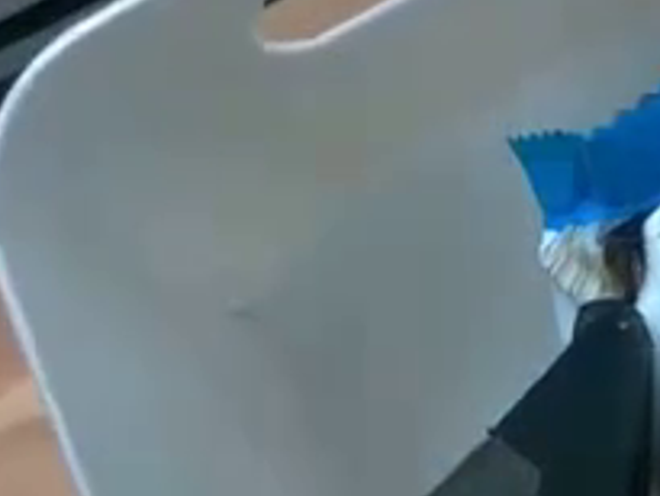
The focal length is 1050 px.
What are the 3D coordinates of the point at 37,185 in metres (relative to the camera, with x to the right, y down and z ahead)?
(-0.038, -0.009, 0.152)

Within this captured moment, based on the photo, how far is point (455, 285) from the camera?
0.203m

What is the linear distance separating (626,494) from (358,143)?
0.438ft

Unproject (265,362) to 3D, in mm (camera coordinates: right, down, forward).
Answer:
(-11, 21, 206)

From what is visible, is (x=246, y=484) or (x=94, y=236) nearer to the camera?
(x=94, y=236)

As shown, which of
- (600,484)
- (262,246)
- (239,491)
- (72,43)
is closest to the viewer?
(600,484)

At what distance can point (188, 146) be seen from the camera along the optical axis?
0.559 ft

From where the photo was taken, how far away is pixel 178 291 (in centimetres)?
18.6

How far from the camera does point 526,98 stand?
0.672ft

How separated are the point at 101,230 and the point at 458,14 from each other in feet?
0.214

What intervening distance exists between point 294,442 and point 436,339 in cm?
3.2

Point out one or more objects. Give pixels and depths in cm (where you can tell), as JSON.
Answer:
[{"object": "clear bin", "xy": [317, 249]}, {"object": "blue-and-white candy", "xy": [648, 220], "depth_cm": 10.5}]

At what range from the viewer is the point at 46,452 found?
22.9cm

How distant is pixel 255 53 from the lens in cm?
16.2

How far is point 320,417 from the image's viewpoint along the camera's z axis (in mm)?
206

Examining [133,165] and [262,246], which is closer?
[133,165]

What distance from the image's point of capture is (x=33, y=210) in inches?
5.94

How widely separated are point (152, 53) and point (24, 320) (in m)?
0.040
